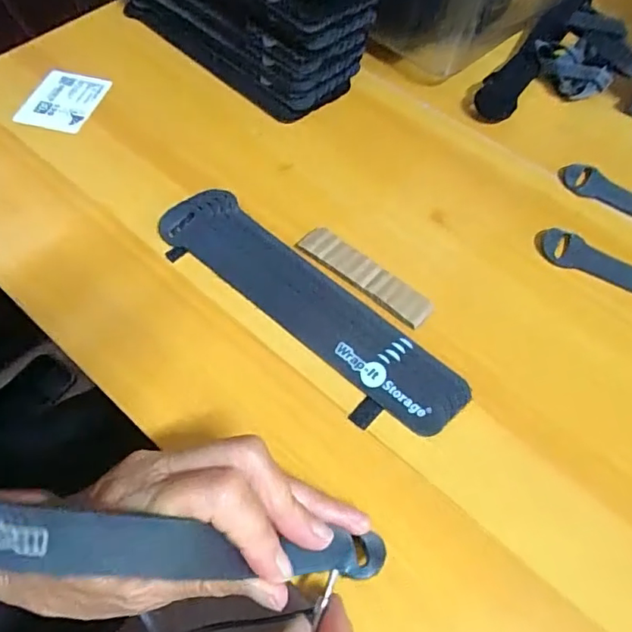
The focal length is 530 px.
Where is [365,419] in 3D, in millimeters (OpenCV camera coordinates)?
(25, 52, 269)

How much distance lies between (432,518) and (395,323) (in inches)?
4.07

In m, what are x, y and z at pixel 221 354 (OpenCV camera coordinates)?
(-0.051, 0.021, 0.285)

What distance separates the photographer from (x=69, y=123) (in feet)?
1.239

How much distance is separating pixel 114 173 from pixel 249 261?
0.124m

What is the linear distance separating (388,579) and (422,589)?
0.015 meters

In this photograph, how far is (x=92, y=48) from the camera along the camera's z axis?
0.438 m

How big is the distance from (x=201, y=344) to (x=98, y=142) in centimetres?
18.8

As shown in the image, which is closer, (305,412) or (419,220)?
(305,412)

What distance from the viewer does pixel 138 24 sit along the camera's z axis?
448 mm

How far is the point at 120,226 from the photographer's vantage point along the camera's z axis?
33.0cm

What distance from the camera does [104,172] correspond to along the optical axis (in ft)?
1.171

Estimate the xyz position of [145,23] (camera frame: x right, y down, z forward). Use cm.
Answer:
(-14.3, -24.6, 44.5)

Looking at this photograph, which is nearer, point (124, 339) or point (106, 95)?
point (124, 339)

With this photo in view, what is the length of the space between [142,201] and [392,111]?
197mm

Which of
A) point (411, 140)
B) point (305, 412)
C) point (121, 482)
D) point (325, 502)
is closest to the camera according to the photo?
point (121, 482)

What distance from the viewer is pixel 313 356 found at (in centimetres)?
28.4

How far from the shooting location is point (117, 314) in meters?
0.294

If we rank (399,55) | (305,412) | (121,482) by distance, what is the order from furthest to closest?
(399,55) → (305,412) → (121,482)

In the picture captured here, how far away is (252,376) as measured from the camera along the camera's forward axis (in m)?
0.279

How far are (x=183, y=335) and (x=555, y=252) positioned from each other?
230mm

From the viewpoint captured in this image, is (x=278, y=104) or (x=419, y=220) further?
(x=278, y=104)

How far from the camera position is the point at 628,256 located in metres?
0.333
